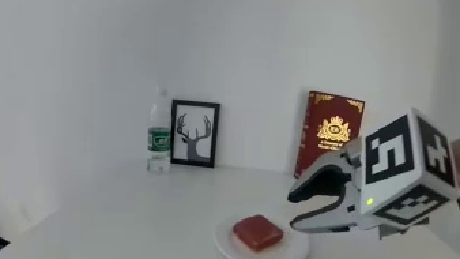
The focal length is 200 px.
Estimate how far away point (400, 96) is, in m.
0.608
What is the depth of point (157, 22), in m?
0.551
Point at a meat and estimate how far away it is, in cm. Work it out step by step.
Position in the image: (255, 232)
Edges: (241, 220), (273, 246)
Span in pixels = √((273 - 241)² + (246 - 220)²) = 41 px
Actual span ≈ 6.7 cm
Distance = focal length · actual span / span in pixels = 200 · 6.7 / 41 = 32.7 cm
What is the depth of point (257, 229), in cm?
32.3
